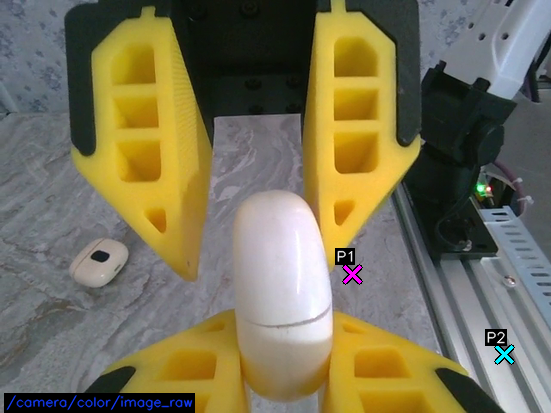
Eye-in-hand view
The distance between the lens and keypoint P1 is 33.8cm.
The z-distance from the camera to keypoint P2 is 27.7cm.
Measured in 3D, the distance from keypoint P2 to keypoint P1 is 13.9cm.
